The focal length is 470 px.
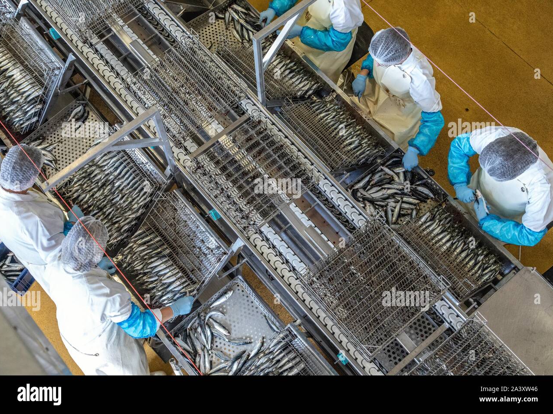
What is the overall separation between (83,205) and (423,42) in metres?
4.70

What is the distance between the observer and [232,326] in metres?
3.98

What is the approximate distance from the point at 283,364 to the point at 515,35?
5.46 m

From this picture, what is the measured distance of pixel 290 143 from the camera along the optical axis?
12.2 feet

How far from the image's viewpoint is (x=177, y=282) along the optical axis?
3.74m

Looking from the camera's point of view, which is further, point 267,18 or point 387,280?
point 267,18

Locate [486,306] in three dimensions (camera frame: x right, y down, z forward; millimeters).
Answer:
(1648, 781, 3660)

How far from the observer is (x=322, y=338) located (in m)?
3.60

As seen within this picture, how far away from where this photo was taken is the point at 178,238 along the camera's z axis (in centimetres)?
384

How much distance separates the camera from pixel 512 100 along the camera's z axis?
5954 millimetres

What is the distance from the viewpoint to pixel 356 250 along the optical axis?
3.45 meters

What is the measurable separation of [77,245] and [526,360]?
3439 millimetres

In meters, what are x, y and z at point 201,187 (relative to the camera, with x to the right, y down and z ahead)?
(-0.59, -0.15, 3.63)

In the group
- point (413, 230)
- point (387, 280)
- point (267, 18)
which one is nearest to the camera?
point (387, 280)

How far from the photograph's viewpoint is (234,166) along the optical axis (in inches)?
141

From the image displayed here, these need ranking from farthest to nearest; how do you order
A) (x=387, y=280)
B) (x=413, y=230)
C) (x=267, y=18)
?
(x=267, y=18), (x=413, y=230), (x=387, y=280)

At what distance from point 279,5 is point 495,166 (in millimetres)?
2792

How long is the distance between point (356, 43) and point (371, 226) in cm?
242

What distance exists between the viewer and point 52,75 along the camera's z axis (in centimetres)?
445

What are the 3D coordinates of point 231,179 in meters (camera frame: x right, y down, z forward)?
(-0.34, -0.21, 3.53)

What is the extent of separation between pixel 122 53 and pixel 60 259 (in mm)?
1940

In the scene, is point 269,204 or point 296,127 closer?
point 269,204

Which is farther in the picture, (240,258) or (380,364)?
(240,258)
